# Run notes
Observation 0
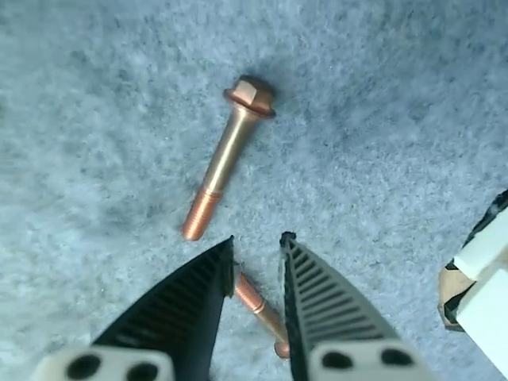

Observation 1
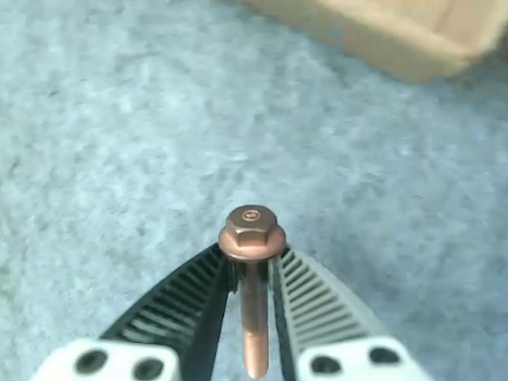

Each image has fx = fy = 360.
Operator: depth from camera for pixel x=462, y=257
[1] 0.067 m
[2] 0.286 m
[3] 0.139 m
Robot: 3
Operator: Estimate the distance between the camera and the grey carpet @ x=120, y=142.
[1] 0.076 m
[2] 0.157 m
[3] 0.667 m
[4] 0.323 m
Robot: 2
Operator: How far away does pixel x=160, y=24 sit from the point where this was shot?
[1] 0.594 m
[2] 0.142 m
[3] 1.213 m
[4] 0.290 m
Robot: 2
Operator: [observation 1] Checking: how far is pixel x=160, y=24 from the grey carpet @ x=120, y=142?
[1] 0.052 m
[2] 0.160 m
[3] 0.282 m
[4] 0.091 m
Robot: 1
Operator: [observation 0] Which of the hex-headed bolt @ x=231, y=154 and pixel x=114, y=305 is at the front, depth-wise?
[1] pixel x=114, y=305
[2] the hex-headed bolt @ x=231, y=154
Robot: 2
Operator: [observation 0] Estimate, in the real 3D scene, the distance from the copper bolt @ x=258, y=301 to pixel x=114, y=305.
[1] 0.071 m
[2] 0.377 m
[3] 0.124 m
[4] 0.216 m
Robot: 1
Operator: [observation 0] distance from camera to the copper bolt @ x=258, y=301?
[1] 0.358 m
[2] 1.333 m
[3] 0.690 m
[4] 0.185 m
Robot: 4
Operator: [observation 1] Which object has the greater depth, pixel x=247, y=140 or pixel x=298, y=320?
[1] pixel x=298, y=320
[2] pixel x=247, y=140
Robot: 2
